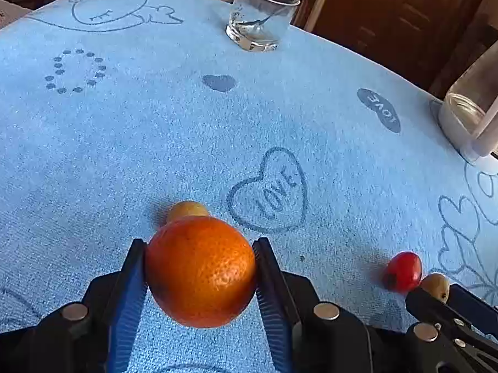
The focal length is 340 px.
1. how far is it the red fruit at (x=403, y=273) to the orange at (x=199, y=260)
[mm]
171 mm
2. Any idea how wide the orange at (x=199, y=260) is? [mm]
35 mm
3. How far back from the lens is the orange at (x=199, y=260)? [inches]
4 in
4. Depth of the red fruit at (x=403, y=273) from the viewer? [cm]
19 cm
